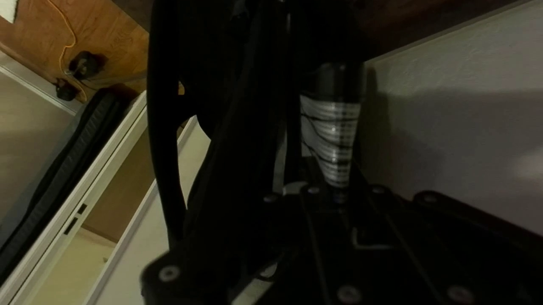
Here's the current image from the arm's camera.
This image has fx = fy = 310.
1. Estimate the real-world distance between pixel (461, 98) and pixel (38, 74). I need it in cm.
~305.2 centimetres.
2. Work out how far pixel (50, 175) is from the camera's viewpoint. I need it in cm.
~196.7 centimetres.
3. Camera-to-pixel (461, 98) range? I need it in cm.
~37.1 centimetres.
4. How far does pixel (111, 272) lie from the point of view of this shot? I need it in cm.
~78.5 centimetres.
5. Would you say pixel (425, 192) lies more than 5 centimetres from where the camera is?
Yes.
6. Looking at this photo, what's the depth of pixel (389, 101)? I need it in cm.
~44.8 centimetres.
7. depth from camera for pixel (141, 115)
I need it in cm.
~219.8 centimetres.
